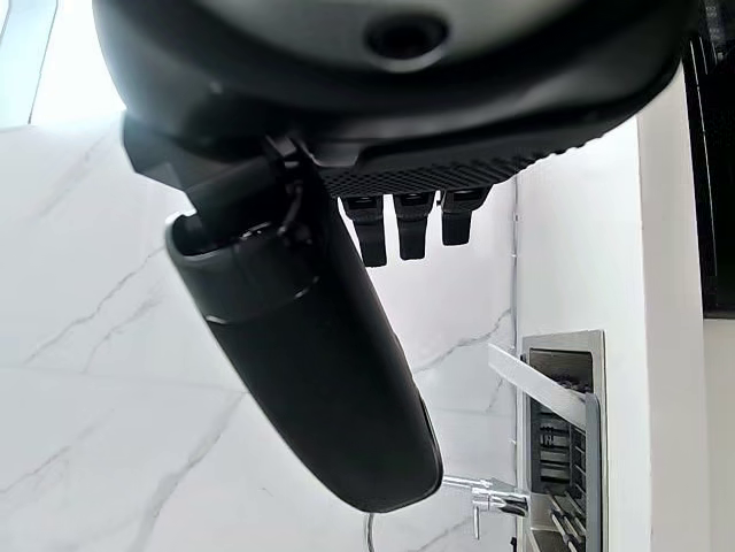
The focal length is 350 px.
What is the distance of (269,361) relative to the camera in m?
0.068

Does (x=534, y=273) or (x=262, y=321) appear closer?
(x=262, y=321)

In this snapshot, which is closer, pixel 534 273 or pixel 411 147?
pixel 411 147

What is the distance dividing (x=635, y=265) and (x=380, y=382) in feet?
0.937

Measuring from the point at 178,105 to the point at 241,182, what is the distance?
13 millimetres

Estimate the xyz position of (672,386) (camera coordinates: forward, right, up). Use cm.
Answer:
(25.2, 22.1, -7.3)

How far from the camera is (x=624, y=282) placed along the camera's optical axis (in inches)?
11.34

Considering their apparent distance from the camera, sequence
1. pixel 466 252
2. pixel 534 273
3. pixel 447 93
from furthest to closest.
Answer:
pixel 466 252, pixel 534 273, pixel 447 93

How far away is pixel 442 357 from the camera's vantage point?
0.760 m

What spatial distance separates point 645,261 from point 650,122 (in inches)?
4.56

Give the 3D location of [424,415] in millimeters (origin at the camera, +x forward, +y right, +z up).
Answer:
(93, 15, -35)

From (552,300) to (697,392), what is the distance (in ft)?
0.809

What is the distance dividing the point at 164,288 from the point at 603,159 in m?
0.907

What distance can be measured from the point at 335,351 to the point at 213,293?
0.084 ft

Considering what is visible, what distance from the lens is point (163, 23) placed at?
0.132 feet

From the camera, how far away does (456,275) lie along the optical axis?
0.785 metres

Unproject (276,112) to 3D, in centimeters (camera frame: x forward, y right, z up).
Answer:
(4.9, -1.3, 2.5)

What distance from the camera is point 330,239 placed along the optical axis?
66 millimetres

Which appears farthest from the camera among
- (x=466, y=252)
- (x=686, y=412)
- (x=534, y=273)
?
(x=466, y=252)

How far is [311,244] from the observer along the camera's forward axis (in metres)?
0.062

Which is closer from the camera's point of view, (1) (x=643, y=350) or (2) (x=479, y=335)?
(1) (x=643, y=350)

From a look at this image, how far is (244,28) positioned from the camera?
0.040 meters

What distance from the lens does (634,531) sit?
0.255m
